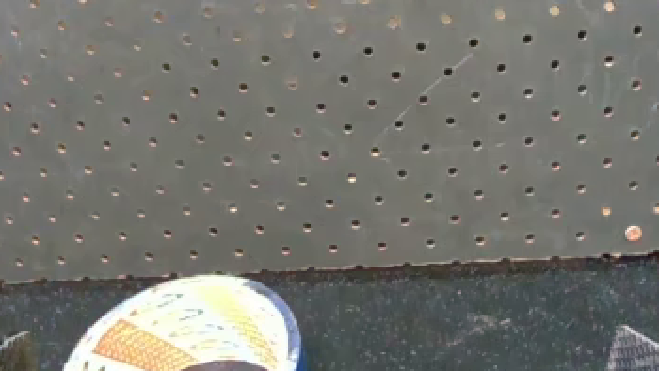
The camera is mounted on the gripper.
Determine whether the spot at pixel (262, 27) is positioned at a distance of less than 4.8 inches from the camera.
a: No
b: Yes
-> a
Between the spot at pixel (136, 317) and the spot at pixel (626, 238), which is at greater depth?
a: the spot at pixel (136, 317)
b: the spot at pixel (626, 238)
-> b
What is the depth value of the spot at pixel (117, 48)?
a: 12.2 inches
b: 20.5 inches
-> a
